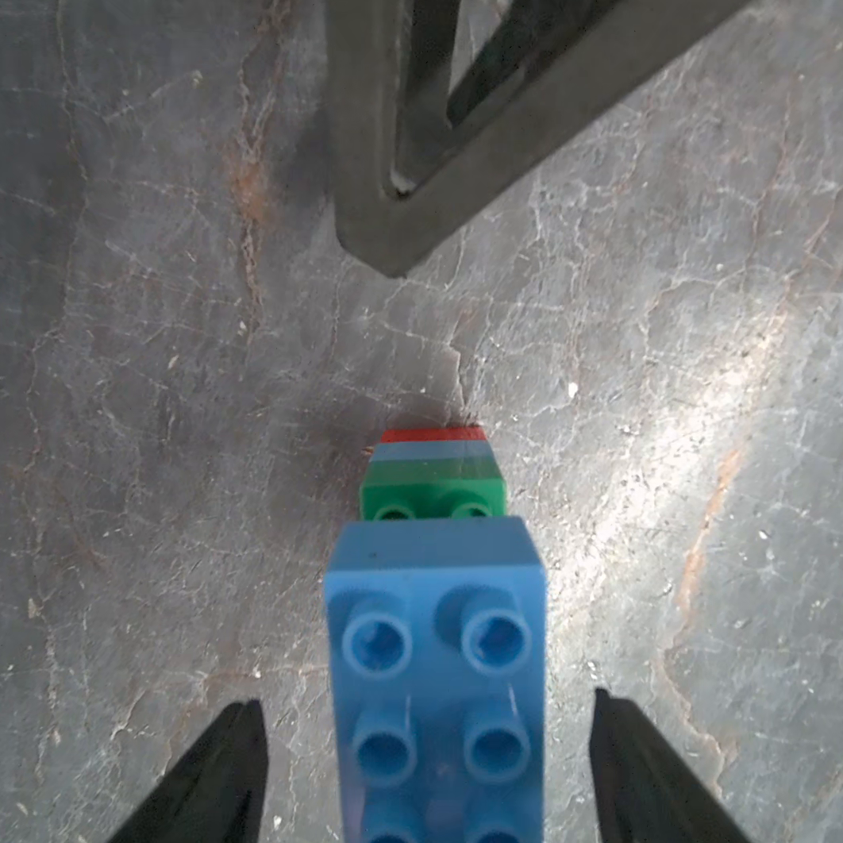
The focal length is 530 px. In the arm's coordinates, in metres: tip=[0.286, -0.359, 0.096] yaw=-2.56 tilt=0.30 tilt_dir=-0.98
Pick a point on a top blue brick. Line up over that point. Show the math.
Top blue brick: at (436, 717)
Spot straight below the gripper: (419, 739)
Error right in the image ≈ 0.002 m
Error up in the image ≈ 0.016 m
Image right, in the arm's axes = (cos(yaw), sin(yaw)) = (cos(-2.56), sin(-2.56)) = (-0.836, -0.549)
Image up, in the arm's axes = (-sin(yaw), cos(yaw)) = (0.549, -0.836)
Move = error right × image right + error up × image up = 0.002 × (-0.836, -0.549) + 0.016 × (0.549, -0.836) = (0.007, -0.014) m
New position = tip + move = (0.286, -0.359) + (0.007, -0.014) = (0.293, -0.373) m
Length of the move = √(0.007² + (-0.014)²) = 0.016 m
Already lined up (within 0.02 m)? 0.016 < 0.02, so yes
